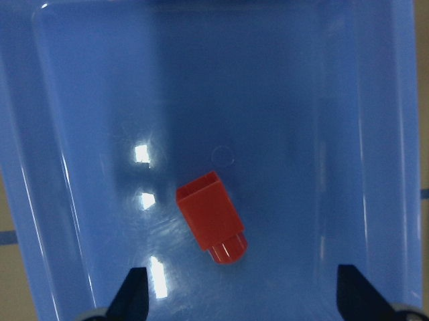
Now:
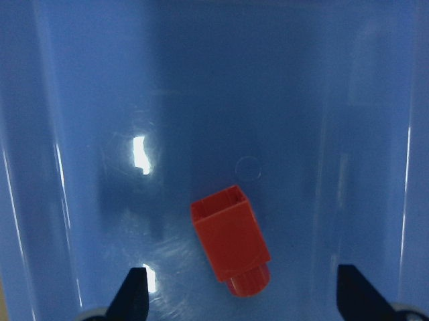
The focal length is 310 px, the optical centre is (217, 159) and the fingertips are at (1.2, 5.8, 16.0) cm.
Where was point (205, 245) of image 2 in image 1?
[187, 220]
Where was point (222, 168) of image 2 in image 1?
[201, 156]
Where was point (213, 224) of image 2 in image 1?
[192, 202]
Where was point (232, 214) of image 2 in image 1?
[207, 193]
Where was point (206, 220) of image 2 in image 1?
[186, 199]
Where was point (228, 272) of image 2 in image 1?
[209, 242]
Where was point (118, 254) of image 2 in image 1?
[119, 237]
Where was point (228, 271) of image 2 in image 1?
[209, 241]
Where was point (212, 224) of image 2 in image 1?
[191, 202]
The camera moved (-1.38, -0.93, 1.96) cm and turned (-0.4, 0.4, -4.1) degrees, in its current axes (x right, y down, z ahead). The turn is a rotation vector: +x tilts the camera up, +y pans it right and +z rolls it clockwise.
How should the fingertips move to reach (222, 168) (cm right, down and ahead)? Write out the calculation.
Same point in image 1: (201, 156)
Lens distortion: small
Corrected for the turn = (201, 156) rotated by (0.4, -0.4, 4.1) degrees = (199, 153)
Disparity in x = 199 - 222 = -23 px
Pixels from centre = 199 - 217 = -18 px
Depth = (focal length * move right - pixels from centre * move ahead) / disparity = (310 * (-1.38) - (-18) * 1.96) / (-23) = (-427.8 - (-35.28)) / (-23) = -392.52 / (-23) = 17.1 cm
Right of the camera = (x - centre x) * depth / focal length = (222 - 217) * 17.1 / 310 = 0.3 cm
Down from the camera = (y - centre y) * depth / focal length = (168 - 159) * 17.1 / 310 = 0.5 cm
From the fingertips = (right, down, depth) - fingertips = (0.3, 0.5, 17.1) - (1.2, 5.8, 16.0) = (-0.9, -5.3, 1.1) cm
Would the fingertips close on that exact spot? no
